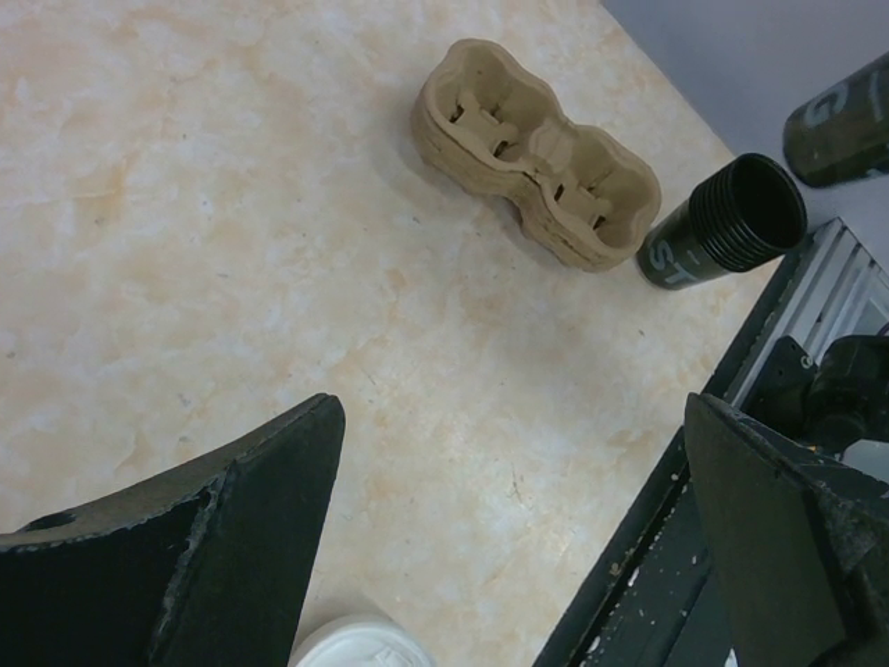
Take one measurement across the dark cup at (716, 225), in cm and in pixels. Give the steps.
Physical size ~ 8.1 cm
Edge pixels: (696, 187), (741, 272)
Apparent size = sqrt((741 - 696)**2 + (272 - 187)**2) = 96 px
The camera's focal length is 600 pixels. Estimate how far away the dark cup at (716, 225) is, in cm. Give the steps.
Depth = focal length * physical size / apparent size = 600 * 8.1 / 96 = 50.6 cm
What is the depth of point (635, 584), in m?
0.498
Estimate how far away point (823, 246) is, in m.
0.738
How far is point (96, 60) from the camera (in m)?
0.427
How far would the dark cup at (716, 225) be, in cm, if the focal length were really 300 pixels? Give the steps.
Depth = focal length * physical size / apparent size = 300 * 8.1 / 96 = 25.3 cm
